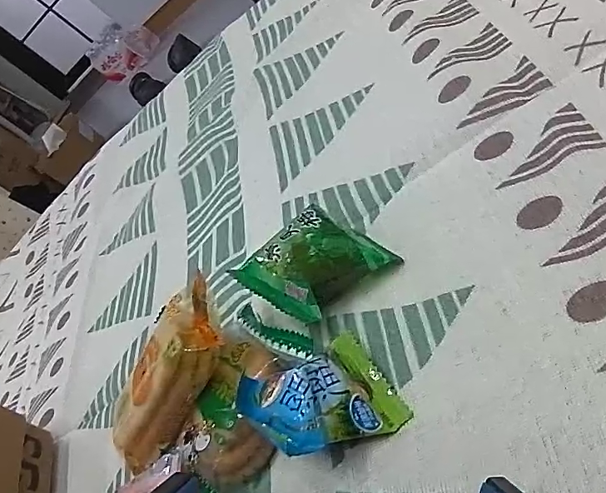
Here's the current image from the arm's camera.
<question>Distance of the blue-and-green packet at [320, 412] from the lens?</question>
<answer>It's 0.192 m away.</answer>
<question>Point [187, 30] — depth?</question>
<answer>Somewhere near 2.318 m.</answer>
<question>What's the camera's distance to point [305, 277]?</question>
<answer>Point [305, 277] sits about 0.243 m away.</answer>
